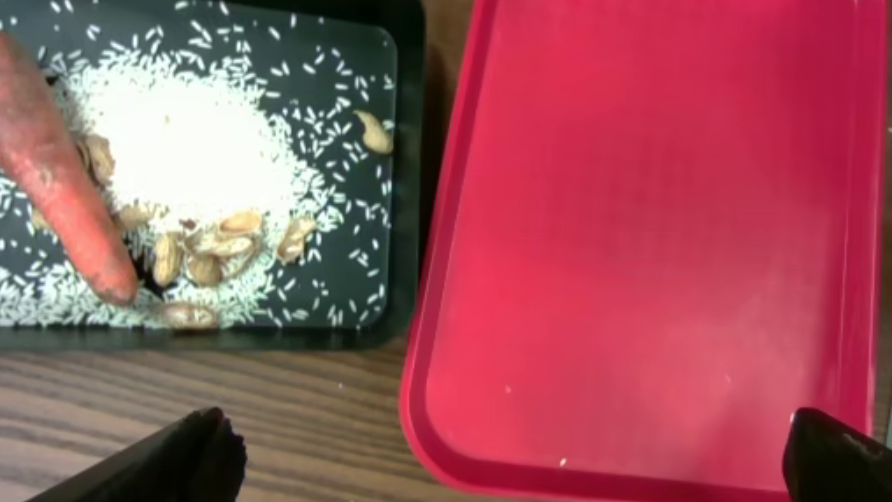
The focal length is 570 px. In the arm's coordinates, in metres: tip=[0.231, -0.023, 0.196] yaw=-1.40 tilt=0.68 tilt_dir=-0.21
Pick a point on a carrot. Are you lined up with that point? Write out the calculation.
Carrot: pixel (4, 106)
Going straight down, the gripper lands at: (394, 365)
Offset right in the picture ~ -0.163 m
Offset up in the picture ~ 0.105 m
Picture right, in the arm's axes = (cos(yaw), sin(yaw)) = (cos(-1.40), sin(-1.40)) = (0.170, -0.985)
Picture up, in the arm's axes = (-sin(yaw), cos(yaw)) = (0.985, 0.170)
Move = offset right * picture right + offset up * picture up = -0.163 * (0.170, -0.985) + 0.105 * (0.985, 0.170) = (0.076, 0.178) m
New position = tip + move = (0.231, -0.023) + (0.076, 0.178) = (0.307, 0.155) m
Distance to move = sqrt(0.076**2 + 0.178**2) = 0.194 m
Lined up (within 0.02 m)? 0.194 >= 0.02, so no
